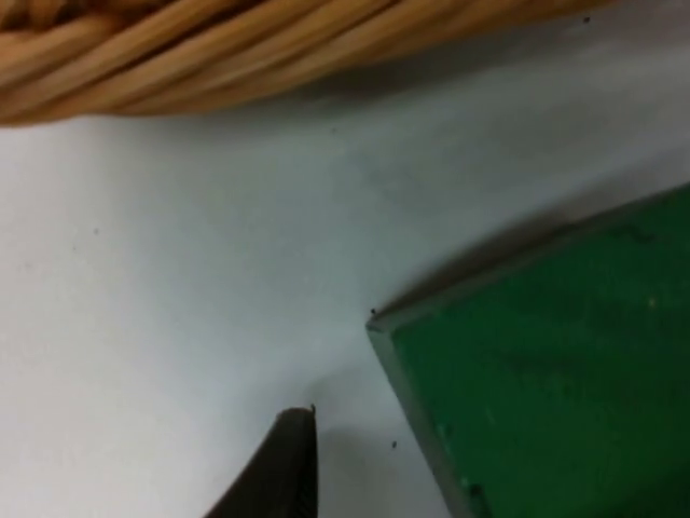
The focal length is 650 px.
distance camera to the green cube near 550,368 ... 8.2cm
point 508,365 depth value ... 8.2cm
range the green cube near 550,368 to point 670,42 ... 9.0cm
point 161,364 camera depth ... 12.6cm
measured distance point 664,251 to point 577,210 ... 5.1cm
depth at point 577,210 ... 13.4cm
